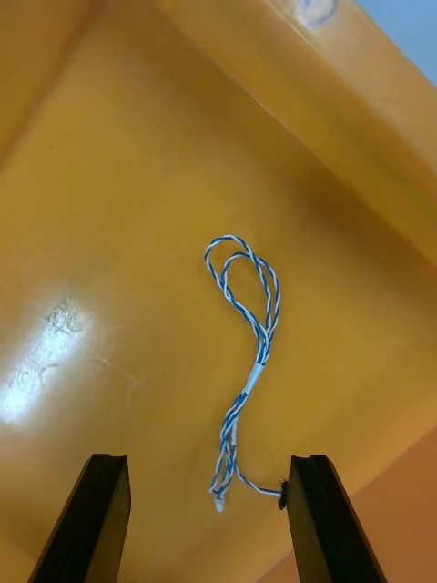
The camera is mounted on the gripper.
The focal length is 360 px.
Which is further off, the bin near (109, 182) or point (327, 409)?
point (327, 409)
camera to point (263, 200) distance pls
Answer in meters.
0.17 meters
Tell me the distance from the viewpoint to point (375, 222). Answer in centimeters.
18 centimeters
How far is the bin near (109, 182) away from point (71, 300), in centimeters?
6 centimeters
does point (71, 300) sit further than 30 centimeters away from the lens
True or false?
false
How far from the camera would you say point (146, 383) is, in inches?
8 inches
